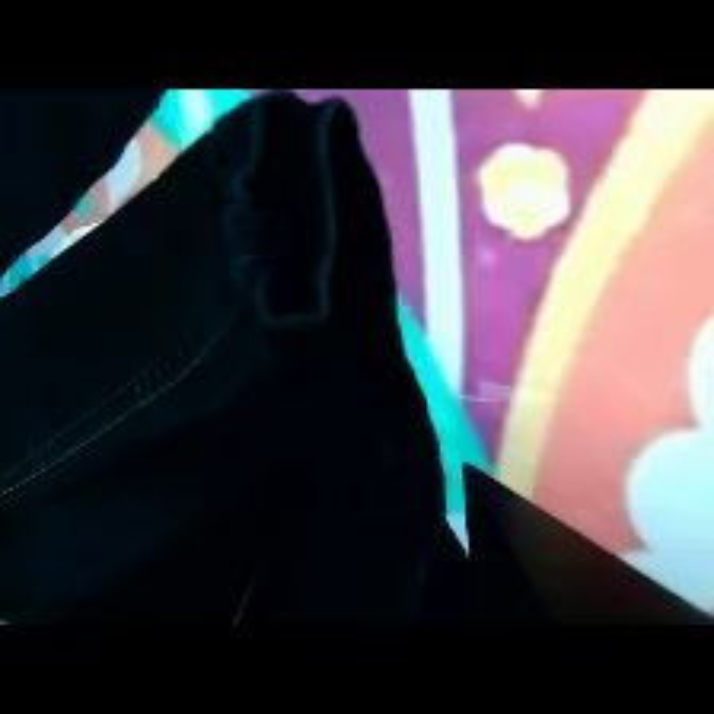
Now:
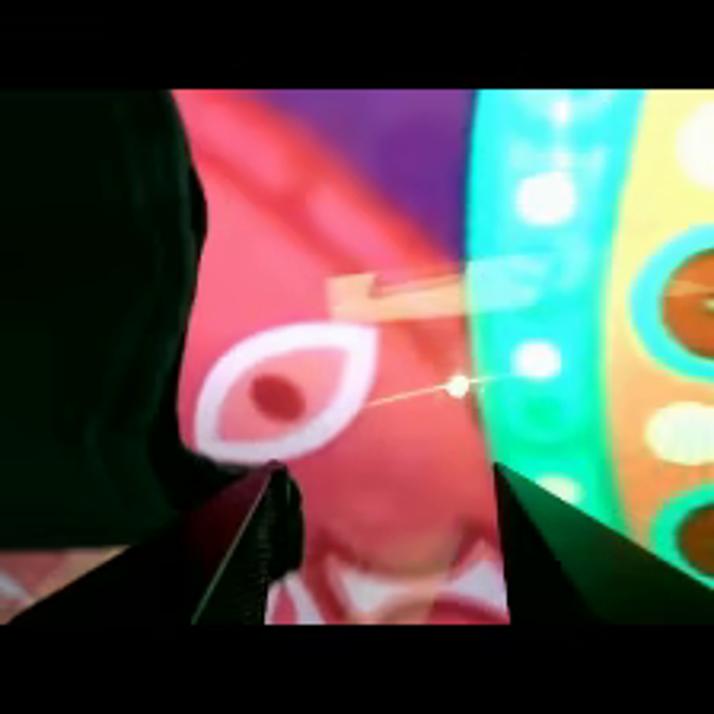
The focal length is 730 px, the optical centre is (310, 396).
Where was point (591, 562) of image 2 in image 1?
on the gripper
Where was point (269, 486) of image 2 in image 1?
on the gripper
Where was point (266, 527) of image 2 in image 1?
on the gripper
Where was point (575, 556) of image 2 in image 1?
on the gripper
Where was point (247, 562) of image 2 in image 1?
on the gripper
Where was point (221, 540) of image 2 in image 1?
on the gripper
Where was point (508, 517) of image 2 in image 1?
on the gripper
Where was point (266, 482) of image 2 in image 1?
on the gripper
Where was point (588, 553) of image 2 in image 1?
on the gripper
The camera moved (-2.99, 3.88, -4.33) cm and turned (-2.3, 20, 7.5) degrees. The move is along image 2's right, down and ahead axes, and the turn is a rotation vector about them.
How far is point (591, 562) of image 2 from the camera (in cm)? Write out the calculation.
Same point in image 1: it moves with the camera, so can't triangulate
Depth by eye ≈ 11.5 cm
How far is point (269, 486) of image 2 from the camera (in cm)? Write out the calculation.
Same point in image 1: it moves with the camera, so can't triangulate
Depth by eye ≈ 15.1 cm
